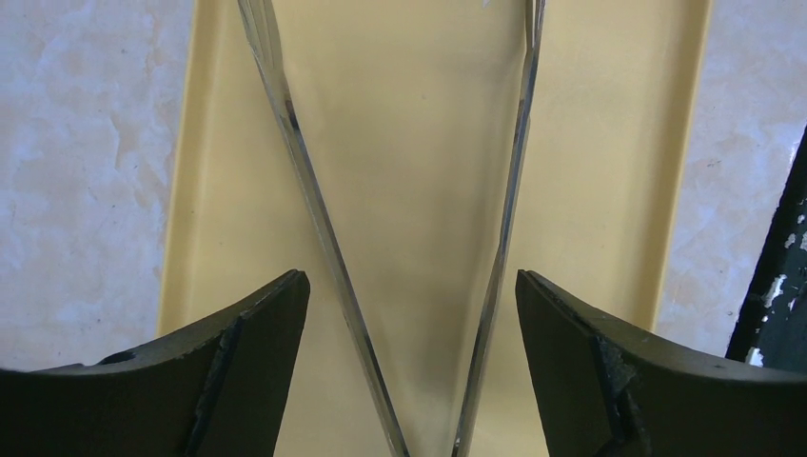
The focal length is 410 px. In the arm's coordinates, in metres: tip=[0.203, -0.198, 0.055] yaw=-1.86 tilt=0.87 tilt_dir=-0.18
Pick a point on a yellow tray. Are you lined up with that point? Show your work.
Yellow tray: pixel (404, 69)
Where the gripper would land if lowered vertically: (421, 270)
Gap right in the image: about -0.008 m
Gap up in the image: about 0.091 m
Image right, in the arm's axes = (cos(yaw), sin(yaw)) = (cos(-1.86), sin(-1.86)) = (-0.285, -0.958)
Image up, in the arm's axes = (-sin(yaw), cos(yaw)) = (0.958, -0.285)
Move = gap right * image right + gap up * image up = -0.008 * (-0.285, -0.958) + 0.091 * (0.958, -0.285) = (0.089, -0.018) m
Target = tip + move = (0.203, -0.198) + (0.089, -0.018) = (0.292, -0.216) m
Length of the move = sqrt(0.089^2 + (-0.018)^2) = 0.091 m
Lined up (within 0.02 m)? 0.091 >= 0.02, so no
